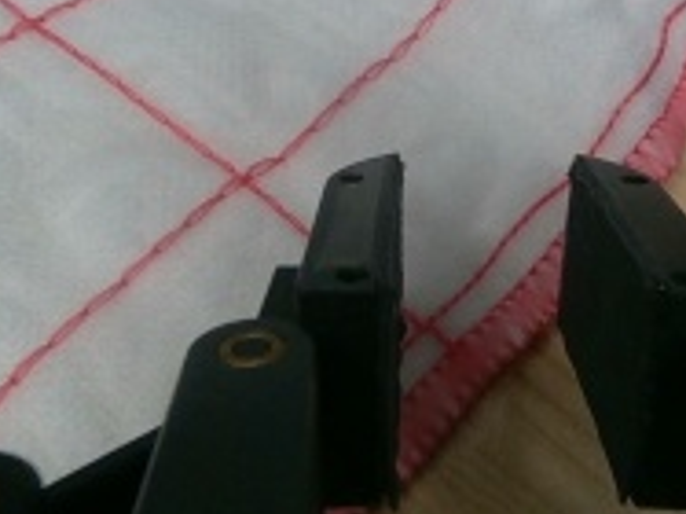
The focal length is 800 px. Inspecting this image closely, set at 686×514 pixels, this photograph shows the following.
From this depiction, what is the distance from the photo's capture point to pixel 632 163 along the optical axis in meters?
0.125

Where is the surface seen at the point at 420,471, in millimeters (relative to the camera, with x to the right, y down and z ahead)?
(11, 28, 109)

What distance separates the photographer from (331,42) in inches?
5.34

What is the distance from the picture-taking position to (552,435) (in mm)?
110

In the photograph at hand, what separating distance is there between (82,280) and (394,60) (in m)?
0.061

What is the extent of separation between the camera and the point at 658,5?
137mm

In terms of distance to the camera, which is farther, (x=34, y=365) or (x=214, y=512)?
(x=34, y=365)

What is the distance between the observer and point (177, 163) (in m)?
0.127

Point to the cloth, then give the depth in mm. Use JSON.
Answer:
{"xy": [86, 27], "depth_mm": 138}

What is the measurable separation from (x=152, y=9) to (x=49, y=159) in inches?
1.28

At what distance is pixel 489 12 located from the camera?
0.451ft

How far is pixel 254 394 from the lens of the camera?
0.203ft

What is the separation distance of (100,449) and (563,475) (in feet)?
0.202

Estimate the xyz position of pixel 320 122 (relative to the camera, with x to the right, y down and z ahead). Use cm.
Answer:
(-0.3, -2.2, 12.9)

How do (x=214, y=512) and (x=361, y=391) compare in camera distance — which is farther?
(x=361, y=391)

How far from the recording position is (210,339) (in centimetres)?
6.8

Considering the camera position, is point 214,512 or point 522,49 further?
point 522,49

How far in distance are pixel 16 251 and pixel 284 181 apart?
0.134ft
